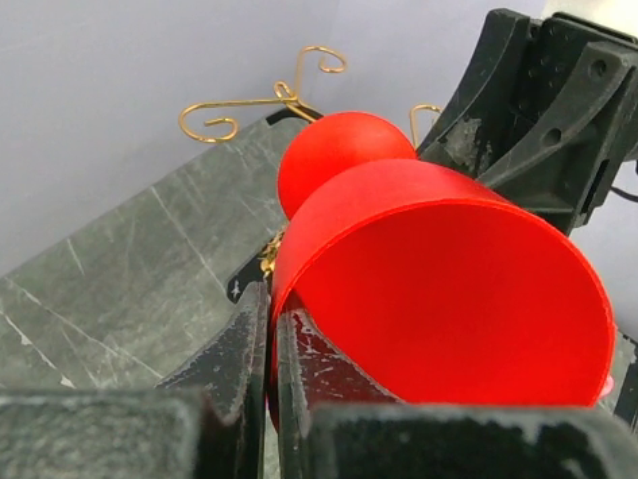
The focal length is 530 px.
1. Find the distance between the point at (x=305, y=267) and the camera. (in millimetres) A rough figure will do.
about 117 mm
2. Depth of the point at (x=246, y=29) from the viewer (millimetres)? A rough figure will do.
about 732 mm
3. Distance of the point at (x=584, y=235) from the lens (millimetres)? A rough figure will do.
about 837 mm
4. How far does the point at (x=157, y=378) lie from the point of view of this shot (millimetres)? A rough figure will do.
about 605 mm
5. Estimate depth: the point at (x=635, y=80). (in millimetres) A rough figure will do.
about 229 mm
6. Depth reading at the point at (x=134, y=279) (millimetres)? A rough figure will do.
about 676 mm
